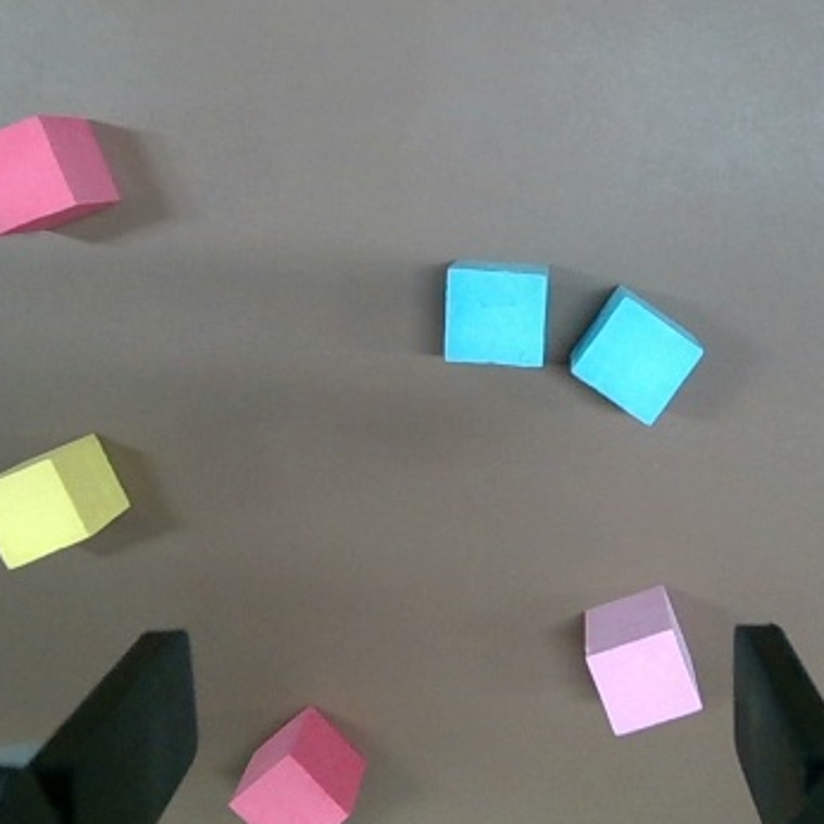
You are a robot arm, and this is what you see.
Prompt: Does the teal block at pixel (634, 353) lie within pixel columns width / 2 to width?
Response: yes

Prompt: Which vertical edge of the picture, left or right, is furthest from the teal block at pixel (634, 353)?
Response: left

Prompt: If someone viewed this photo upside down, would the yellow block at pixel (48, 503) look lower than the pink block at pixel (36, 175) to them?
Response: no

